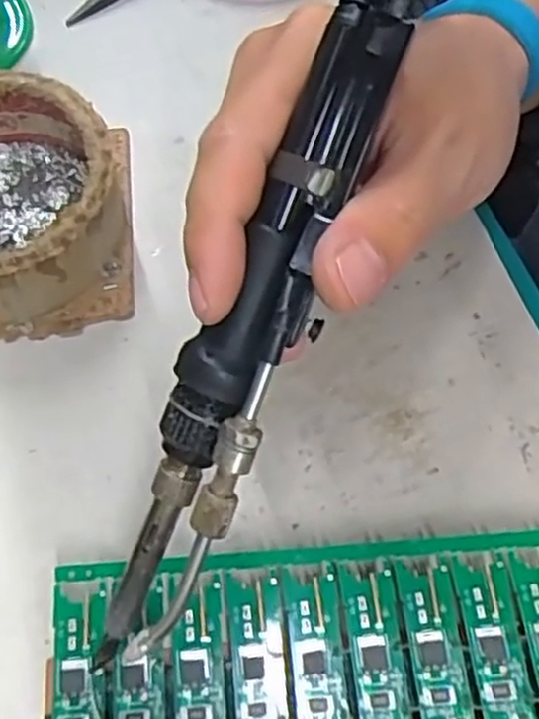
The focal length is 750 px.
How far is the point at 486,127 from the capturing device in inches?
8.46

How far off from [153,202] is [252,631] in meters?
0.158

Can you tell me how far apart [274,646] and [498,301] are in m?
0.143

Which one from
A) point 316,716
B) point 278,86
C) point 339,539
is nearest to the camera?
point 278,86

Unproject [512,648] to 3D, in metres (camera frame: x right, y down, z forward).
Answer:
(0.068, 0.080, 0.233)

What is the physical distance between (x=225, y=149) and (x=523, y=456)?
15.2cm

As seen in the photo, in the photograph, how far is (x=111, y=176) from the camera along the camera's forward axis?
0.248m

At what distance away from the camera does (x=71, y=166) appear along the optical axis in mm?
292

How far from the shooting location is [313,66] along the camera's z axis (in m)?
0.184

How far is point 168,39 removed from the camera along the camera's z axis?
1.062 ft

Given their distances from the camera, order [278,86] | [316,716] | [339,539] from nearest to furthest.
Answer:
[278,86] → [316,716] → [339,539]

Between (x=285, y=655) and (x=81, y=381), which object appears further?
(x=81, y=381)

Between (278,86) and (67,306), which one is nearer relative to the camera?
(278,86)

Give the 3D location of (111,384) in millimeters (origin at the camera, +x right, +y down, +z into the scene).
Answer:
(-57, 8, 269)

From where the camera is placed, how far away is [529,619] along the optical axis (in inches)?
9.25

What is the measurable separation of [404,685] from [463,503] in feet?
0.195

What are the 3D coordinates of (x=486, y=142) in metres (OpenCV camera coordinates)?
(0.063, -0.063, 0.213)

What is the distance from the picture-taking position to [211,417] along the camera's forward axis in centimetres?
19.7

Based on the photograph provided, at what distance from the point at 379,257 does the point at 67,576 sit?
5.28 inches

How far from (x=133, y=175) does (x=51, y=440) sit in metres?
0.111

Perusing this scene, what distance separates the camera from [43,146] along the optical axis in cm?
29.3

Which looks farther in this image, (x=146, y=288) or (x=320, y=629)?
(x=146, y=288)

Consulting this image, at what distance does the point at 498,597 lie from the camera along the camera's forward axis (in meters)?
0.237
